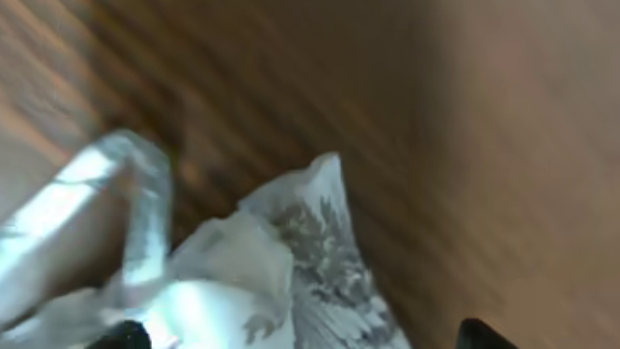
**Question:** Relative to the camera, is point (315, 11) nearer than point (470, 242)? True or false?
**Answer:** True.

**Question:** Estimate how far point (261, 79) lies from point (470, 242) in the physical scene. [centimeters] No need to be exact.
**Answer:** ~10 cm.

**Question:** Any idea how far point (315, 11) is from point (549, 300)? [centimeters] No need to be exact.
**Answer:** ~16 cm.

